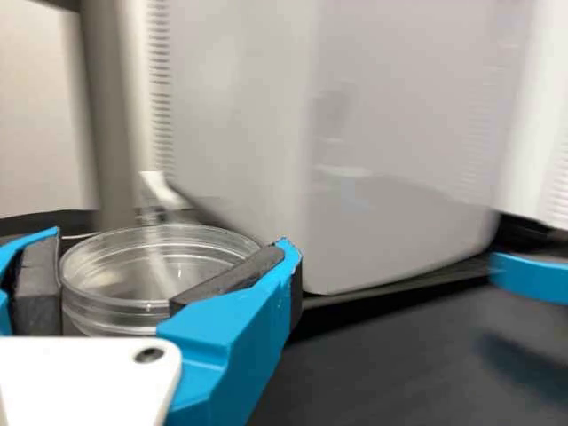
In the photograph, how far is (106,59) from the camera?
24.5 centimetres

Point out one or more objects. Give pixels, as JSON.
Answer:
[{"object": "round dish", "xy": [110, 306]}]

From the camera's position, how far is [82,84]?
0.254 metres

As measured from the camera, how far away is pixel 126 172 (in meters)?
0.265

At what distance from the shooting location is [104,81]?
0.812 feet

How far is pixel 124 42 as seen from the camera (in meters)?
0.251
